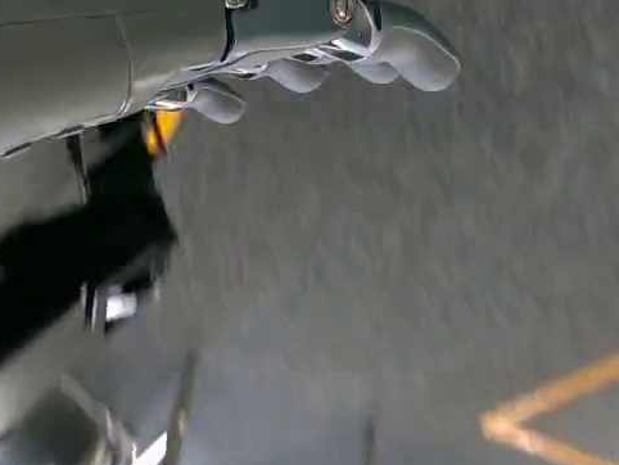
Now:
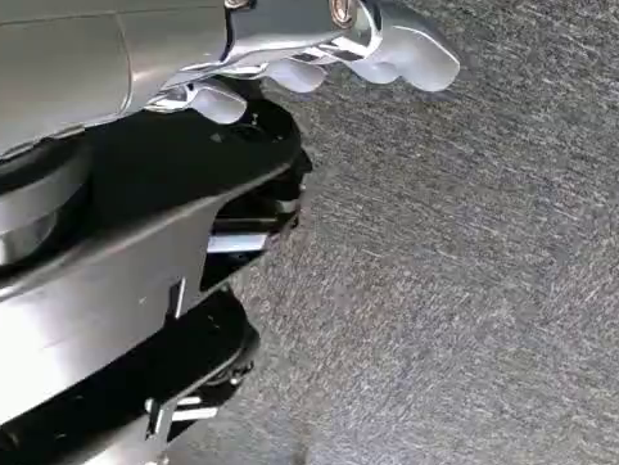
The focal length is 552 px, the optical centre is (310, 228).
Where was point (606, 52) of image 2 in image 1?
out of view
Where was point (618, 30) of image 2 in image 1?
out of view
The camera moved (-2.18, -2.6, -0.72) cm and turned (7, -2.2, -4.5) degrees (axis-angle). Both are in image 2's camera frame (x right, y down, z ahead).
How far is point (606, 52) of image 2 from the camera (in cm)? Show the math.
Match in image 1: out of view, so can't triangulate
Depth by eye ≈ 19.8 cm
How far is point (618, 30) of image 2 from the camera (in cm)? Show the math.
Match in image 1: out of view, so can't triangulate
Depth by eye ≈ 19.3 cm
